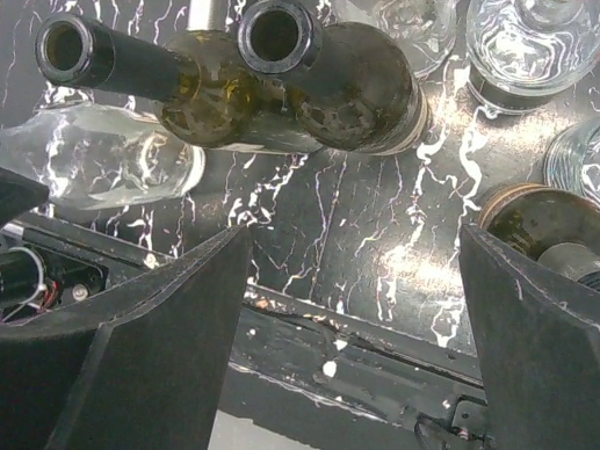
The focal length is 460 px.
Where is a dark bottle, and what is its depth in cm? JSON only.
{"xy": [355, 96], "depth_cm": 23.8}
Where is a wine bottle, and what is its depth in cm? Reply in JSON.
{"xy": [214, 103], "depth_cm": 26.1}
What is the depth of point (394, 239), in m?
0.45
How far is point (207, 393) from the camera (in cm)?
10.9
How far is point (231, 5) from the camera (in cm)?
48.0
